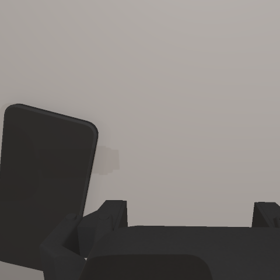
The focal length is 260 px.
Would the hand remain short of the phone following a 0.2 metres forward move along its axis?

no

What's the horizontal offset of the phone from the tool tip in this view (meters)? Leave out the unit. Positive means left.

+0.125

